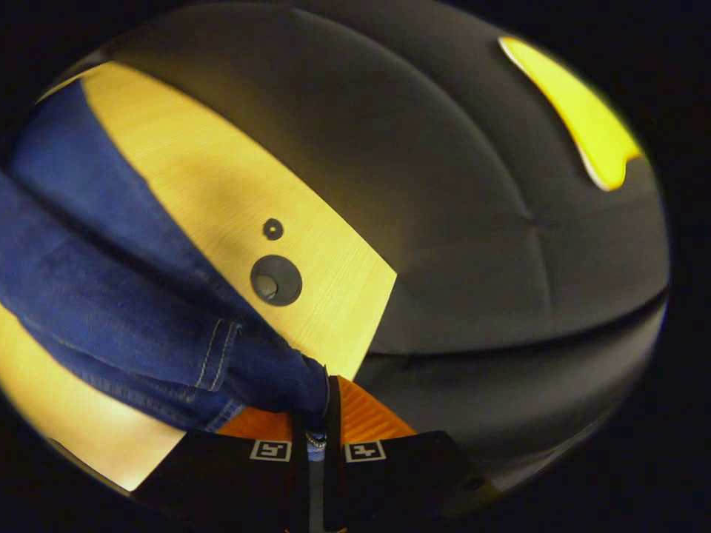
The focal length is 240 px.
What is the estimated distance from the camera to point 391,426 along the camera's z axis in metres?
0.076

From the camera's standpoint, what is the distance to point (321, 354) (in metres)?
0.292

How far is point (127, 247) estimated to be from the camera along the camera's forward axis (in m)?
0.144

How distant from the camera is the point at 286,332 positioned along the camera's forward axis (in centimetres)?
27.1

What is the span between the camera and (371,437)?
0.068 m

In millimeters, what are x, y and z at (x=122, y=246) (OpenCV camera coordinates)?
(-214, -24, 140)

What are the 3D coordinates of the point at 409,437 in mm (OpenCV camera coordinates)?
(23, 69, 63)

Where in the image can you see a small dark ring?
(272, 229)

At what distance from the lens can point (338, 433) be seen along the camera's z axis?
0.071 metres

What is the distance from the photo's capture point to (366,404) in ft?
0.315

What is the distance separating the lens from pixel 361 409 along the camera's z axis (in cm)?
9.1

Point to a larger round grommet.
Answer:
[275, 280]
